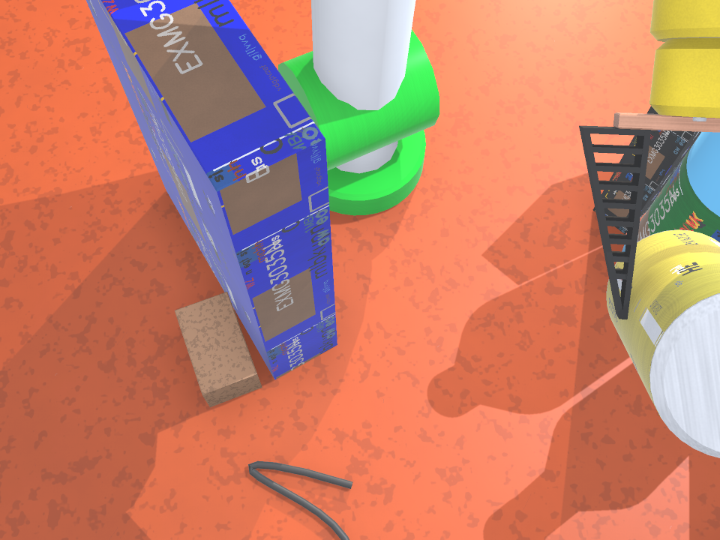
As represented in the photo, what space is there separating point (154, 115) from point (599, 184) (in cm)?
27.5

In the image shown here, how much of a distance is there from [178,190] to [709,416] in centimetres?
42.8

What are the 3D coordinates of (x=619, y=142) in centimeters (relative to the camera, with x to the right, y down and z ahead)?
(25.4, -12.5, 76.3)

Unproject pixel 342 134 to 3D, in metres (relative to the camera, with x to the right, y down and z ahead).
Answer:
(-0.014, -0.107, 0.619)

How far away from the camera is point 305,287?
1.748 ft

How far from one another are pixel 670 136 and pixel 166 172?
1.284 ft

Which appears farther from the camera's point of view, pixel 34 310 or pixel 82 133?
pixel 82 133

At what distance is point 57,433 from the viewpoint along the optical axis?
63.8cm

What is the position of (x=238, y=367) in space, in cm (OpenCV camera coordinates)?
(-9.7, 7.7, 62.3)

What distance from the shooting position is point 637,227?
12.82 inches

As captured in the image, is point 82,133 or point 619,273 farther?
point 82,133

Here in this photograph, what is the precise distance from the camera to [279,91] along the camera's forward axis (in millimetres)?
404

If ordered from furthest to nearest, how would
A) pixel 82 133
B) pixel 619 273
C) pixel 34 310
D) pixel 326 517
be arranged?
pixel 82 133
pixel 34 310
pixel 326 517
pixel 619 273

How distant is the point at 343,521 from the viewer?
61.0cm

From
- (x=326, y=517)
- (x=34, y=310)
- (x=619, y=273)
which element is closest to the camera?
(x=619, y=273)

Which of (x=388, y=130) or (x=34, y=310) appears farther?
(x=34, y=310)

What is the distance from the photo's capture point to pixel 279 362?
628mm

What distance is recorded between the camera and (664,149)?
1.990ft

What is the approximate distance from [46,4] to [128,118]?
181mm

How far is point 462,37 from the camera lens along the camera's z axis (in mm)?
817

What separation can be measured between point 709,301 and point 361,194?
0.442 m

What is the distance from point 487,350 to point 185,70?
1.222ft

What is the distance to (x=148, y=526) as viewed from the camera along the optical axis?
608mm
